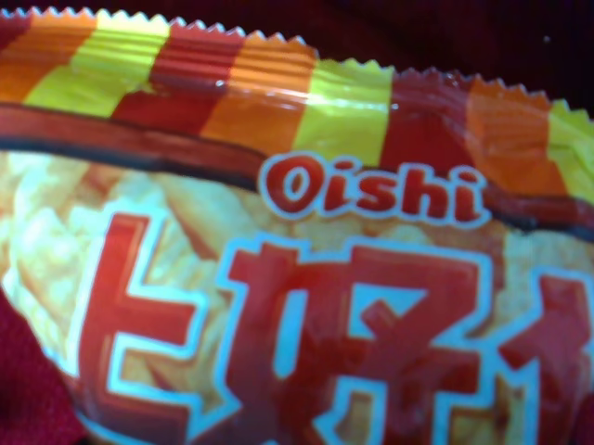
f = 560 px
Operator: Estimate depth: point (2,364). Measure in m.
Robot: Maybe 0.144 m.
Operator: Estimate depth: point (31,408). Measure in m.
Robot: Maybe 0.151 m.
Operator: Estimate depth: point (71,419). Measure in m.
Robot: Maybe 0.154 m.
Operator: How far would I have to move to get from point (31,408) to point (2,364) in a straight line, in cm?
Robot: The distance is about 1.6 cm.
